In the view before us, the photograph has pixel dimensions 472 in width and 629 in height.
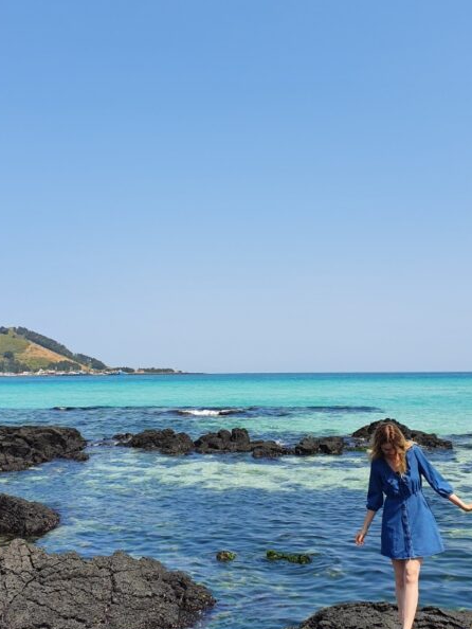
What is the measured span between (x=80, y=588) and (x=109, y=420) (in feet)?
169

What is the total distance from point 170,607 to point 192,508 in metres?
9.91

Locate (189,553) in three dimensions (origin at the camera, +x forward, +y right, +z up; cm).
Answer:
(1495, -108, -563)

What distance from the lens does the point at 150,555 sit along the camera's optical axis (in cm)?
1486

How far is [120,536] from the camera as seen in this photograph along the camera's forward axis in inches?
663

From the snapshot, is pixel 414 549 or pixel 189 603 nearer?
pixel 414 549

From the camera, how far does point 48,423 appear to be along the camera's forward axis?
58015 mm

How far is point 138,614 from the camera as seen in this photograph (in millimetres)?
10454

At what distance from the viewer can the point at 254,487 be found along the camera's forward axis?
81.2ft

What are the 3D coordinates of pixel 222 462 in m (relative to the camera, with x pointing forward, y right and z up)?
(32.56, -0.68, -7.56)

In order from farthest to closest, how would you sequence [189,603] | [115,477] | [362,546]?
[115,477] → [362,546] → [189,603]

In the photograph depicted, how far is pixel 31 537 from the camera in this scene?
54.3 ft

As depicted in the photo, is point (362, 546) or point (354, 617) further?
point (362, 546)

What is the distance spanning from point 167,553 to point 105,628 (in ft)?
16.3

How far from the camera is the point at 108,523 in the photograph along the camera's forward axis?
18.4 meters

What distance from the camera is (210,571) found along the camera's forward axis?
1344 centimetres

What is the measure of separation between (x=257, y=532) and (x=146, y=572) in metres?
6.05

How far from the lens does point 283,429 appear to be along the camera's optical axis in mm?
51760

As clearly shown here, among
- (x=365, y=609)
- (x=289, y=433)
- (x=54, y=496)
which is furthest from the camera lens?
(x=289, y=433)

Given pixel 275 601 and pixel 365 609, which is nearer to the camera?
pixel 365 609

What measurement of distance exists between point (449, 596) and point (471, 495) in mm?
11808

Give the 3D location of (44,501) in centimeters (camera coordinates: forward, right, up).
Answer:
(2239, -672, -664)

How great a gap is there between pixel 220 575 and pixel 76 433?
27945mm
